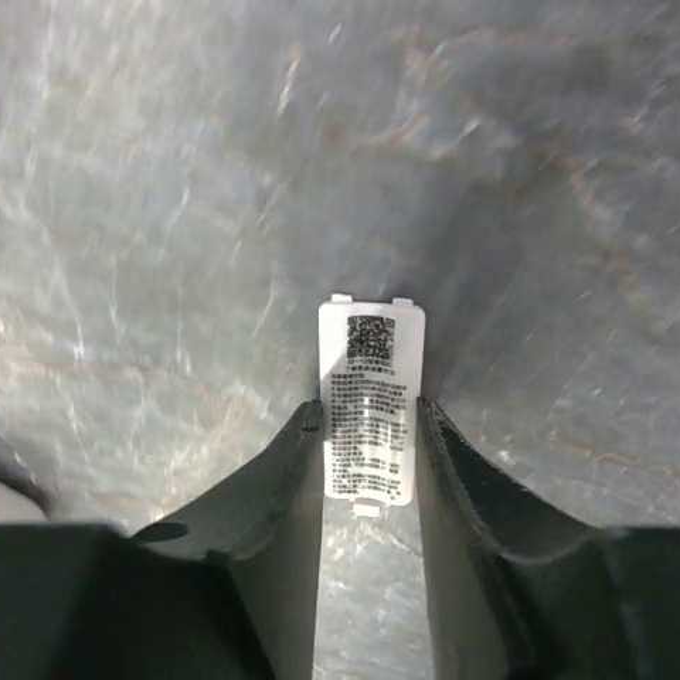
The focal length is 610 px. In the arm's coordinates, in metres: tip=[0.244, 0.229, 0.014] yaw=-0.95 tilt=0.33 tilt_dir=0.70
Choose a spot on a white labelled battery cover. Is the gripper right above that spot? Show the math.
White labelled battery cover: at (370, 403)
Going straight down, the gripper lands at: (371, 405)
Error right in the picture ~ -0.001 m
Error up in the picture ~ 0.001 m
Picture right, in the arm's axes = (cos(yaw), sin(yaw)) = (cos(-0.95), sin(-0.95)) = (0.582, -0.813)
Picture up, in the arm's axes = (-sin(yaw), cos(yaw)) = (0.813, 0.582)
Move = error right * picture right + error up * picture up = -0.001 * (0.582, -0.813) + 0.001 * (0.813, 0.582) = (0.000, 0.001) m
New position = tip + move = (0.244, 0.229) + (0.000, 0.001) = (0.244, 0.230) m
Distance to move = sqrt(0.000**2 + 0.001**2) = 0.001 m
Lined up (within 0.02 m)? 0.001 < 0.02, so yes
